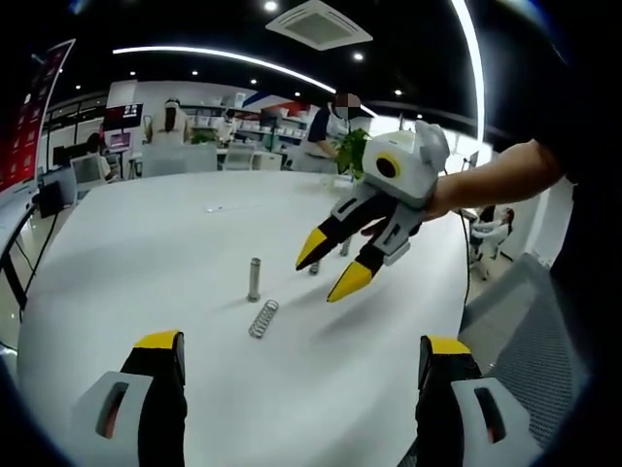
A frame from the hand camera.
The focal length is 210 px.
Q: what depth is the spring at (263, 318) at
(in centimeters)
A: 21.3
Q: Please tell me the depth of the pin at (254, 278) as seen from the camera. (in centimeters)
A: 23.2
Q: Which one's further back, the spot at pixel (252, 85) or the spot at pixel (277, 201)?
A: spot at pixel (252, 85)
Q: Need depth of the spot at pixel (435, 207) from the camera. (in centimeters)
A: 20.7
